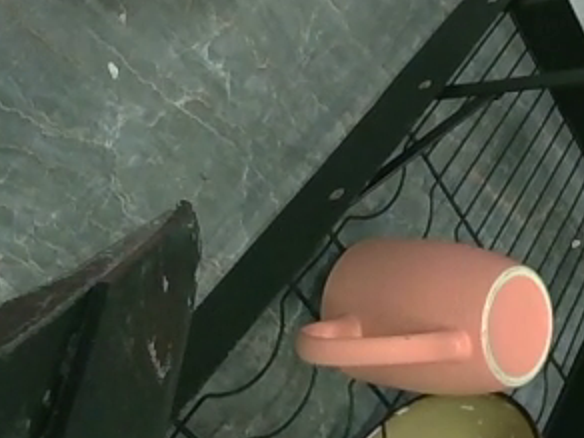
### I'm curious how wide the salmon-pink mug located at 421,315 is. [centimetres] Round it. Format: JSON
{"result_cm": 7}

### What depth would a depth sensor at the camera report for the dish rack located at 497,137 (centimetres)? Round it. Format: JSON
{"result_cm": 59}

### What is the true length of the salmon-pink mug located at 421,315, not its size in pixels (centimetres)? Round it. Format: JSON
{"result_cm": 12}

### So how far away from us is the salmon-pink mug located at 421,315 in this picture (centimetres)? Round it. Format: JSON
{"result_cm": 38}

